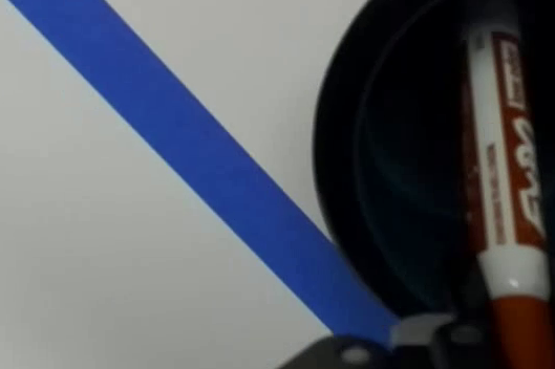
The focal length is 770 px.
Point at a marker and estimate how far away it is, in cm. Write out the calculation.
Pixel: (500, 143)
Edge pixels: (469, 227), (542, 217)
Span in the image = √((542 - 469)² + (227 - 217)²) = 74 px
Physical span ≈ 1.6 cm
Depth = focal length × physical span / span in the image = 770 × 1.6 / 74 = 16.6 cm
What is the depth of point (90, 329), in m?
0.282
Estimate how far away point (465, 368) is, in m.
0.117
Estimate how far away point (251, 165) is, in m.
0.265
